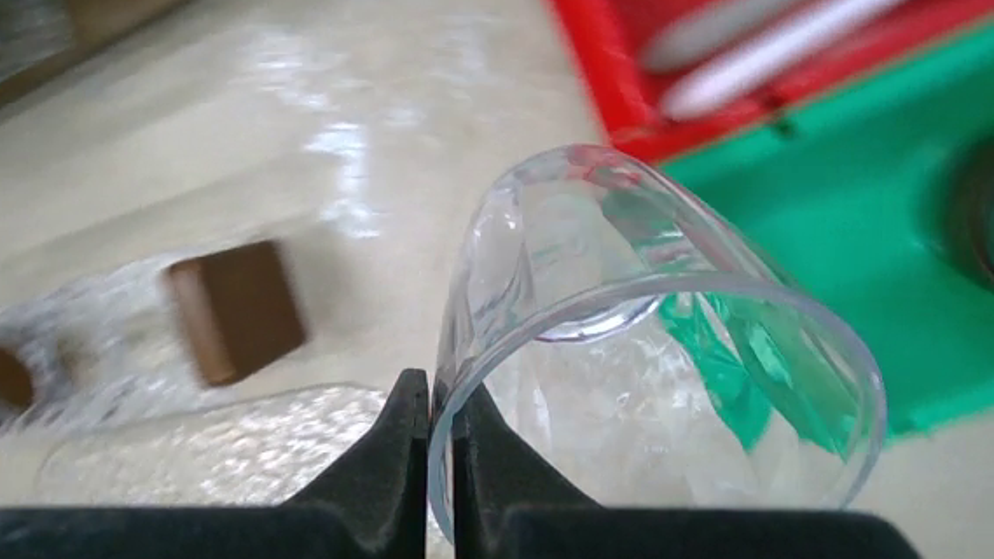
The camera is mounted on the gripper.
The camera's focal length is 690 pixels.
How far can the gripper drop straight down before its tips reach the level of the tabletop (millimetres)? around 200 mm
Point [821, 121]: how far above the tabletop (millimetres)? around 81 mm
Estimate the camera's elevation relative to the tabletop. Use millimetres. around 337 mm
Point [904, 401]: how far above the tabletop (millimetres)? around 66 mm
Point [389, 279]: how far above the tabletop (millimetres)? around 0 mm
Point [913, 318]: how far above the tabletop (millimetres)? around 21 mm
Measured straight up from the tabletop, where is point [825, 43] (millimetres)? around 45 mm
